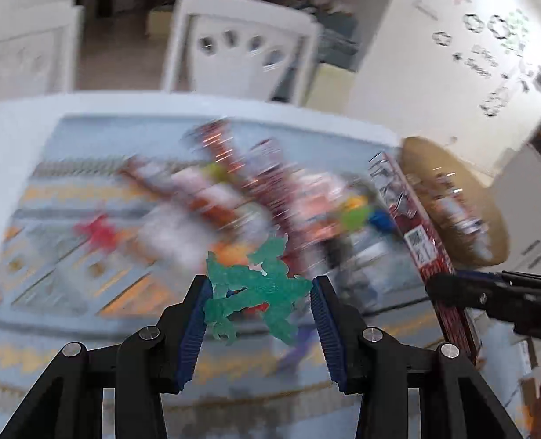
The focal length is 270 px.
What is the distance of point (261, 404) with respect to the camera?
0.19 metres

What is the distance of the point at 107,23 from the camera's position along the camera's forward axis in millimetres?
2543

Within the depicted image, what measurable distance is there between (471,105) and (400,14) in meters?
1.31

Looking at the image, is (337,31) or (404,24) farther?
(337,31)

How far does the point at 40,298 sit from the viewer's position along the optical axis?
17.3 cm

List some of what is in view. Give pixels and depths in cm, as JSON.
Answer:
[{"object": "round woven basket", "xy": [456, 202], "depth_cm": 36.0}, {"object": "blue patterned cloth", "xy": [55, 286], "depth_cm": 18.6}]

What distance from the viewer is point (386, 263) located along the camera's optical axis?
319 millimetres

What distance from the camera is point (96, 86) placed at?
1.57m

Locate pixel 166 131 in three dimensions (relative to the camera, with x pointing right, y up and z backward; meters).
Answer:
(-0.148, 0.125, -0.351)

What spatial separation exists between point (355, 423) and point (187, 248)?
233 millimetres

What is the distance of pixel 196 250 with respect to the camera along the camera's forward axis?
24.7cm

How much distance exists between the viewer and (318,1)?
2068mm

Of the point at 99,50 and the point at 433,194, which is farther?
the point at 99,50

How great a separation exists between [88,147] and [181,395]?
12.46 inches

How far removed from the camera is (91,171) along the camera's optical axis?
10.74 inches

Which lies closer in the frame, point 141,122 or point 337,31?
point 141,122

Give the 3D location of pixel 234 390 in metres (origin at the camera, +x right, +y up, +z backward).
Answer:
(-0.028, -0.140, -0.188)

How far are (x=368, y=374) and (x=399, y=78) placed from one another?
2.33 meters
